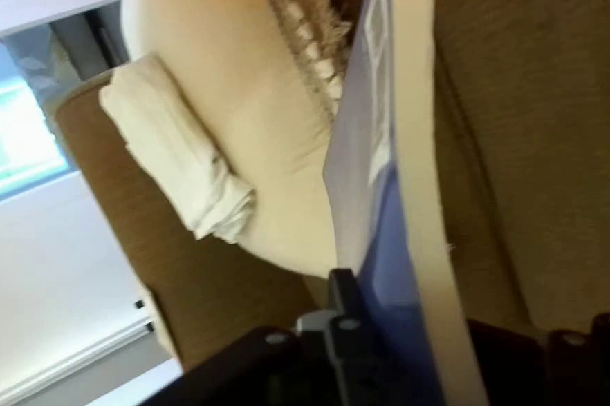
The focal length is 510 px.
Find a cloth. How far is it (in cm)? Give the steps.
Position in the image: (173, 150)
Endpoints: (117, 68), (238, 235)
Apparent size = √((238 - 117)² + (235 - 68)²) = 206 px
Physical size ≈ 21.5 cm
Distance from the camera = focal length · physical size / apparent size = 510 · 21.5 / 206 = 53.2 cm
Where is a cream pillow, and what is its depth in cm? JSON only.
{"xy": [216, 42], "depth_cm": 45.6}
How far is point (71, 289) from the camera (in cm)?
274.7
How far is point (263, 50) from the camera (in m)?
0.45
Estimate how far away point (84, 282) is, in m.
2.77
